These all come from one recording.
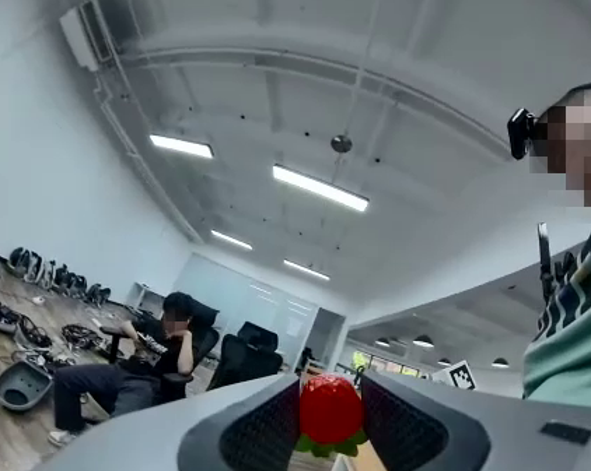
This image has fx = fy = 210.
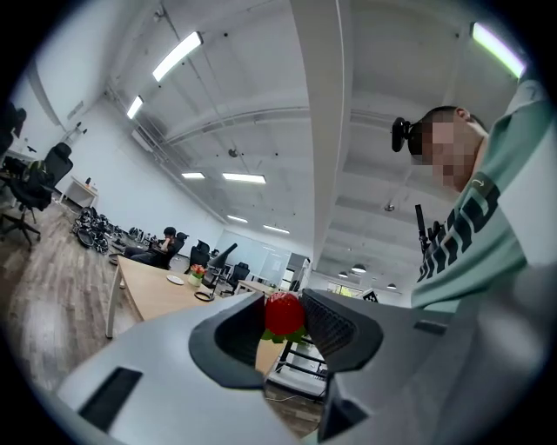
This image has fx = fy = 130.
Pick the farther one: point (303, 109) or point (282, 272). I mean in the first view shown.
Point (282, 272)
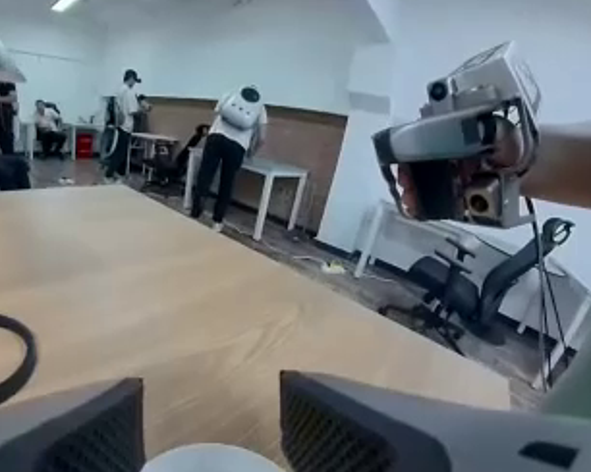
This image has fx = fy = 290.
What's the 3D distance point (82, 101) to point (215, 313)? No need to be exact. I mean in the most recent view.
6.9m
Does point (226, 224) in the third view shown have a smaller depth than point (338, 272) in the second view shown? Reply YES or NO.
YES
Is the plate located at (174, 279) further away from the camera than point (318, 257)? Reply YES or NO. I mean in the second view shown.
NO
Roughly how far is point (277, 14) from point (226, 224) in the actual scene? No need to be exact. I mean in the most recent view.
2.6m
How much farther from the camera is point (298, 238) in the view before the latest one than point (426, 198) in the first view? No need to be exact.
3.5m
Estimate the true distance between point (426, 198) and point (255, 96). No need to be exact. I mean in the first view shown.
2.9m
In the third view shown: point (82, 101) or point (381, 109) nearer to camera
Point (381, 109)
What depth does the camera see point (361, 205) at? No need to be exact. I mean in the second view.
3.5m
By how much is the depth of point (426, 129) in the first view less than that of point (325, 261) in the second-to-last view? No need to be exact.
4.4m
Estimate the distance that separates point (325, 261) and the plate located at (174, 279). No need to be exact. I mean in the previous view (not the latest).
6.6m
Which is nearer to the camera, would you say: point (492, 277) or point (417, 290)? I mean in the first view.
Point (492, 277)
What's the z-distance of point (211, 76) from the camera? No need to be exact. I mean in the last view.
3.7m
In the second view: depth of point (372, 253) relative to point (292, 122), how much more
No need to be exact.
3.4m
